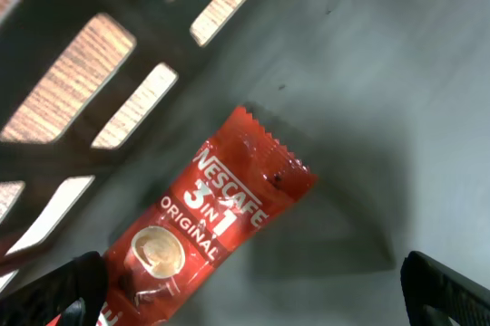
What distance separates the colourful packet located at x=244, y=179 from the camera?

87 mm.

how much do i slide the jaws over and up or down so they're lined up on the colourful packet located at x=244, y=179

Left by 3 mm and up by 30 mm.

